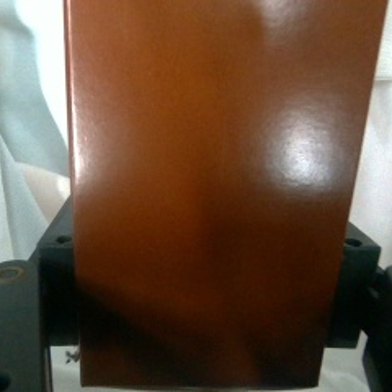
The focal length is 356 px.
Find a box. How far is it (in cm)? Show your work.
Pixel: (218, 186)
Opposite edges: (72, 194), (352, 194)
Apparent span = 352 − 72 = 280 px
True span ≈ 5.4 cm
Distance = focal length × true span ÷ apparent span = 356 × 5.4 ÷ 280 = 6.9 cm
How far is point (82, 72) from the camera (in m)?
0.064
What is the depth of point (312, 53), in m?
0.062
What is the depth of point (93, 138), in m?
0.067
